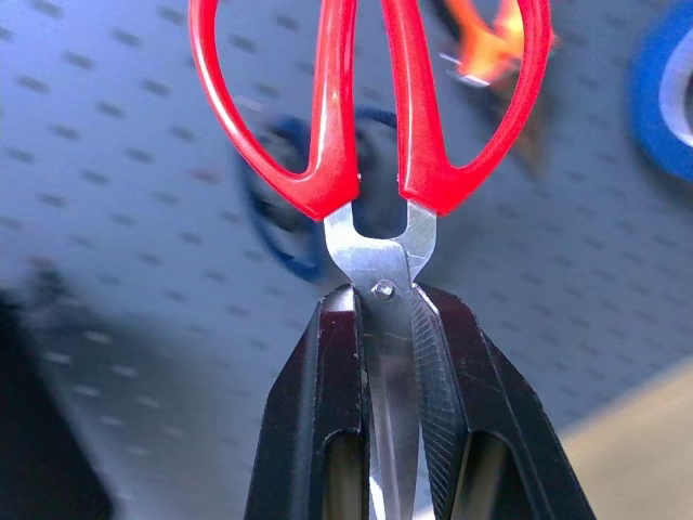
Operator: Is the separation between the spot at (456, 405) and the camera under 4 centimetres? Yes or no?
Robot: no
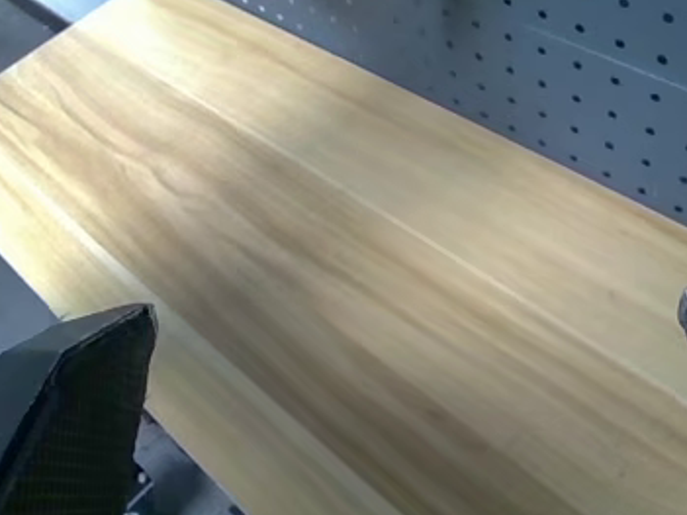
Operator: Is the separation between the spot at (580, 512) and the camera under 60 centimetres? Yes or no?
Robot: yes
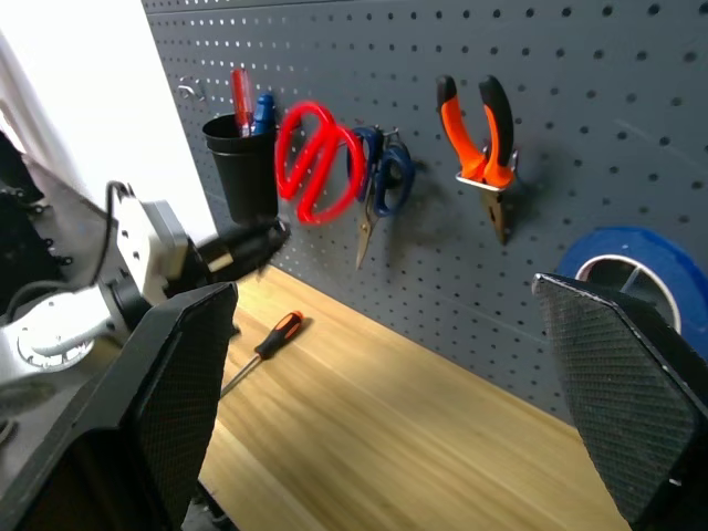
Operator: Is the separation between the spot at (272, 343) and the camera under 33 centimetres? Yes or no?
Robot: no
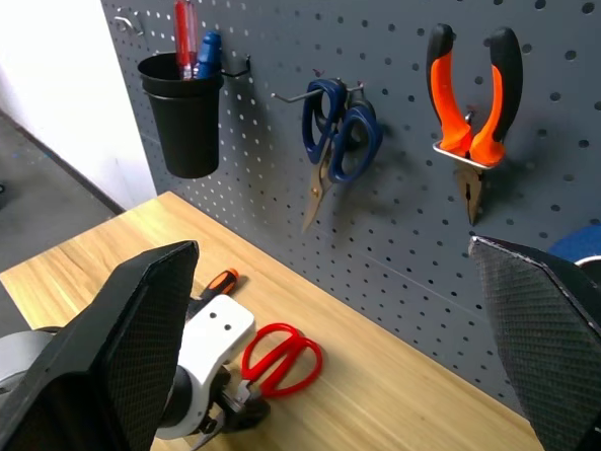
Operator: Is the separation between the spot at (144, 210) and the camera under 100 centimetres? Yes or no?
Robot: yes
